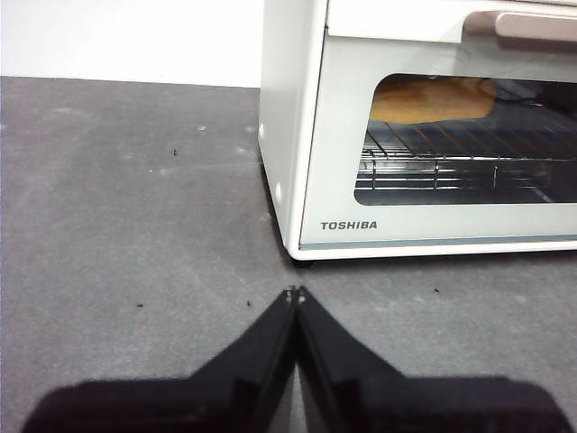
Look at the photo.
If the hand keeps moving straight where it points, how far until the fingertips are level with the handle at (516, 31)? Give it in centimeters.
About 11.0 centimeters.

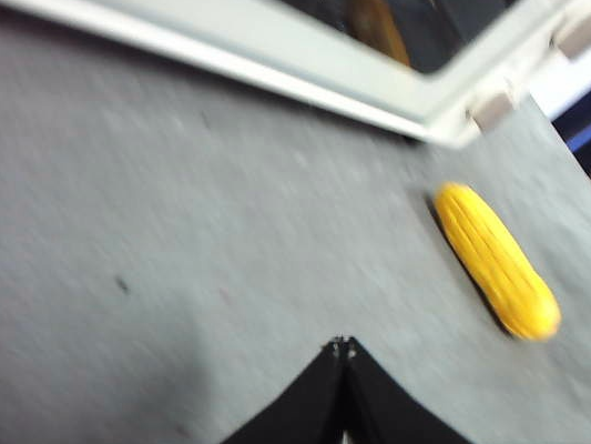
If the hand keeps moving straight where it points, how far until the fingertips are level with the corn at (526, 306)? Give it in centimeters.
About 21.6 centimeters.

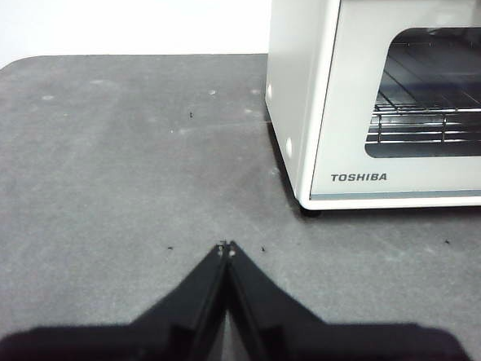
If the hand keeps moving straight where it points, how far until the fingertips are level with the oven at (372, 96)? Give it in centimeters.
About 13.2 centimeters.

